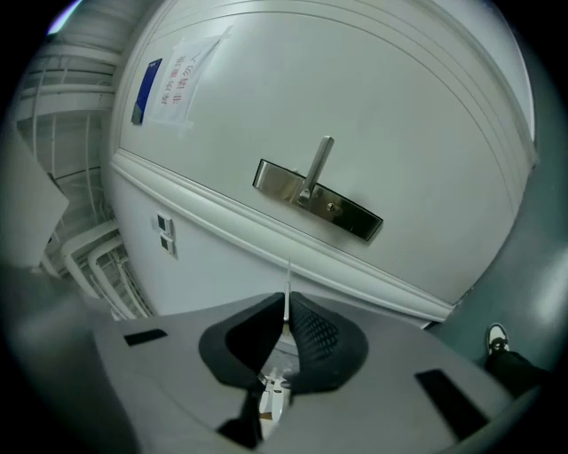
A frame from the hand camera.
(1) Say how far the steel lock plate at pixel <319, 201> is from point <366, 287>. Use a full sentence.
Solution: Taking depth into account, the steel lock plate at pixel <319, 201> and point <366, 287> are 11.9 in apart.
(2) Say how far point <201, 242> is from point <309, 123>. Use a full sentence.
Solution: Taking depth into account, point <201, 242> and point <309, 123> are 19.6 in apart.
(3) Say how far point <258, 148> is from point <214, 173>. Use a full sentence.
Solution: Taking depth into account, point <258, 148> and point <214, 173> are 5.8 in apart.
(4) Say how far point <369, 136> is from point <235, 189>. Use a full sentence.
Solution: Taking depth into account, point <369, 136> and point <235, 189> are 13.7 in apart.
(5) point <366, 287> further from lens than the steel lock plate at pixel <319, 201>
Solution: yes
(6) So how far away from us is point <309, 123> in this picture? Use a full sentence.
Solution: The camera sees point <309, 123> at a depth of 9.7 in.
